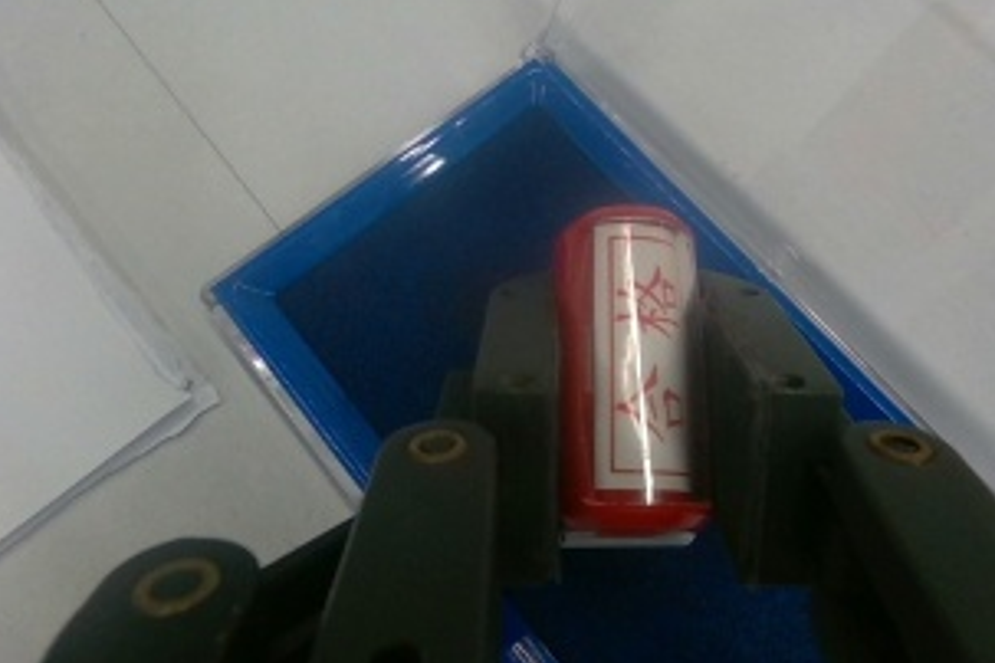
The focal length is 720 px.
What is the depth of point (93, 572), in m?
0.131
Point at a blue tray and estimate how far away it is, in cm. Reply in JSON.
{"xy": [349, 303], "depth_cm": 13.4}
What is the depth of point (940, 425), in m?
0.146
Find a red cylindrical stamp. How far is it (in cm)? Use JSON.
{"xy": [625, 254], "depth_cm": 9.5}
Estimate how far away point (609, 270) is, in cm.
9.4
